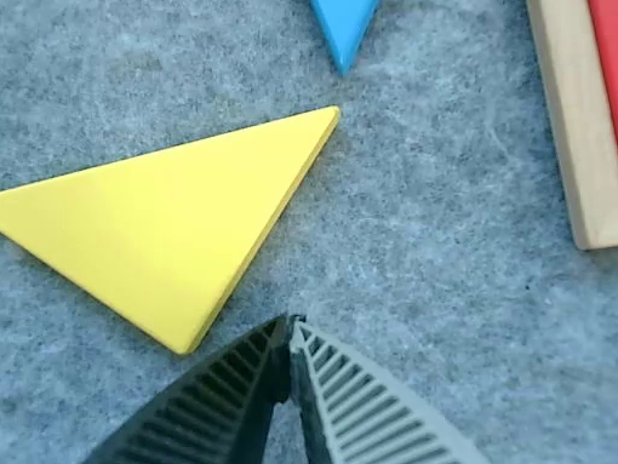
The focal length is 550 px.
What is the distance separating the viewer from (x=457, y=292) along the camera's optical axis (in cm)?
12.5

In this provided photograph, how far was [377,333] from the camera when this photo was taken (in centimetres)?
12.6

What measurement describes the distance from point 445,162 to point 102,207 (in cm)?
8.0

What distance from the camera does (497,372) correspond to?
0.402ft

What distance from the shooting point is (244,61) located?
0.135m

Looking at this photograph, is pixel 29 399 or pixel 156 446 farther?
pixel 29 399

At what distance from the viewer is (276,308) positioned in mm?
129

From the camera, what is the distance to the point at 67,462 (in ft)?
0.428

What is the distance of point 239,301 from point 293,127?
0.139 feet

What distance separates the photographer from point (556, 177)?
0.410 feet

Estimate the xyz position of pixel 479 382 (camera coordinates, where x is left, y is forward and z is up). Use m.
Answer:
(-0.038, 0.123, -0.034)

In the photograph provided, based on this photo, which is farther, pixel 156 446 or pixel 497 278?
pixel 497 278

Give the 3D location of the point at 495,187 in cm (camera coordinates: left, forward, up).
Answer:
(-4.3, 12.6, 1.0)

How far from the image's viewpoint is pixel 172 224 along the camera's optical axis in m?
0.125

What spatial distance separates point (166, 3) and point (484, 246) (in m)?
0.097

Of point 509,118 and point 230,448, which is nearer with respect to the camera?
point 230,448

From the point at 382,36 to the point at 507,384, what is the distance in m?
0.085
